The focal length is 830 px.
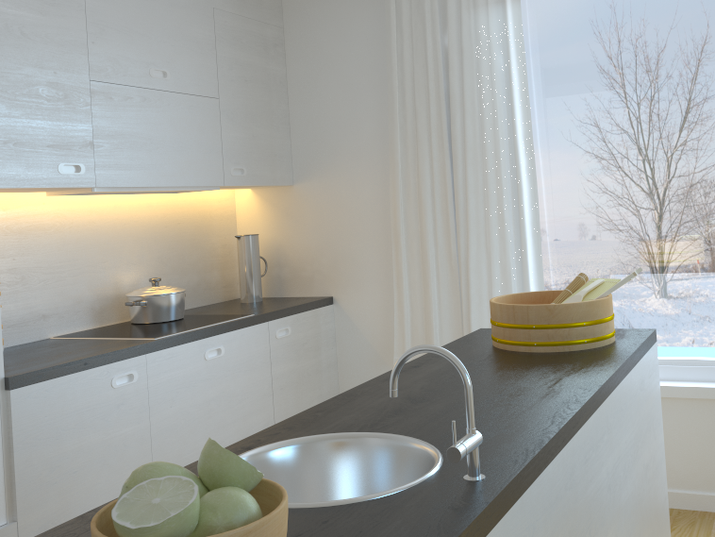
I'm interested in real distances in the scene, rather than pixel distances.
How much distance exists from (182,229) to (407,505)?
321 centimetres

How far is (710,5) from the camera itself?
3.50 m

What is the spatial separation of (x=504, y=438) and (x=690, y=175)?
8.08ft

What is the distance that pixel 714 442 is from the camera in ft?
11.8

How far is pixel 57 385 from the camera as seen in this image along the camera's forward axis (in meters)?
2.85

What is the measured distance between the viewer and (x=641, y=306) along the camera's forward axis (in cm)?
378

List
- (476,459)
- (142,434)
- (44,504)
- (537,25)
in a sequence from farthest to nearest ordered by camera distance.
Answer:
(537,25) → (142,434) → (44,504) → (476,459)

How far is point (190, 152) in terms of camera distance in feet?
12.3

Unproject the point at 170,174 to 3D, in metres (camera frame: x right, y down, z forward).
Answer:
(-0.81, -0.41, 3.64)

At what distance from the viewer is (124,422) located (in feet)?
10.2

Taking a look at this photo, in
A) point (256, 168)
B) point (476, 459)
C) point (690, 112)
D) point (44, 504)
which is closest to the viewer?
point (476, 459)

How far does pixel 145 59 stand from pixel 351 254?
1.46 meters

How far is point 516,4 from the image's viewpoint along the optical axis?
3794 mm

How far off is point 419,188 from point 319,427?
2.42 m

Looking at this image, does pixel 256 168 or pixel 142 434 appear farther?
pixel 256 168

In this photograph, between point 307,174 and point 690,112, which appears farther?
point 307,174

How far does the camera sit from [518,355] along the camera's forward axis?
94.8 inches

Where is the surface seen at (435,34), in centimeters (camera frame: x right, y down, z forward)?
(38, -113, 395)

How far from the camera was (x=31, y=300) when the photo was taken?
3.49 metres

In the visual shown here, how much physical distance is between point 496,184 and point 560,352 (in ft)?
5.22

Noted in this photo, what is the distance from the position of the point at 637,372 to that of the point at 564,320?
9.6 inches

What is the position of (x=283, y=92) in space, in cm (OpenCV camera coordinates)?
(-40, -94, 442)

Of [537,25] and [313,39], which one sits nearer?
[537,25]
